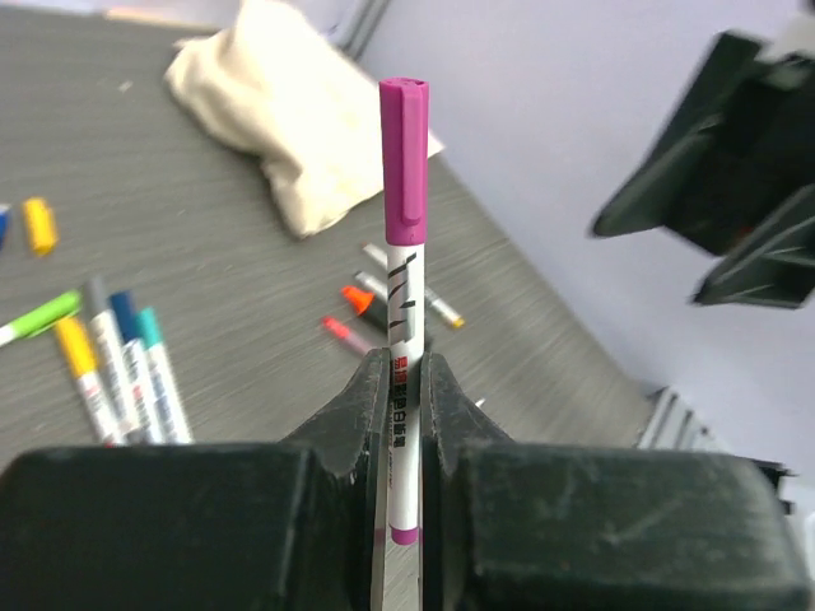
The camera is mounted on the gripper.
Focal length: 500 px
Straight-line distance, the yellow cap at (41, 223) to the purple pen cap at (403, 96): 34 cm.
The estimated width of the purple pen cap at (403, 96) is 1 cm.
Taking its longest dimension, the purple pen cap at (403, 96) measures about 4 cm.
